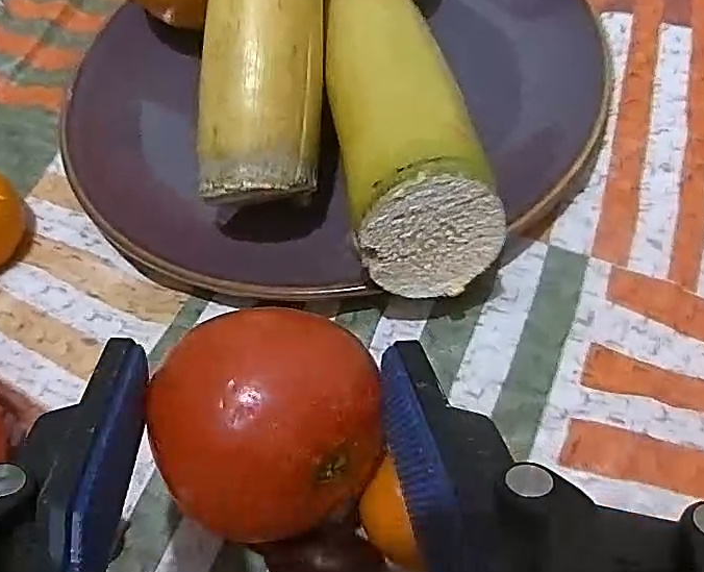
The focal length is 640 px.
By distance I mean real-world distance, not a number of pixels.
Pixel (631,0) and pixel (103,181) sit about 0.206 meters from each other.
Between pixel (631,0) and pixel (262,149), the one that comes first in depth is pixel (262,149).
Seen from the camera, pixel (511,326) lies at a depth of 0.163 meters.
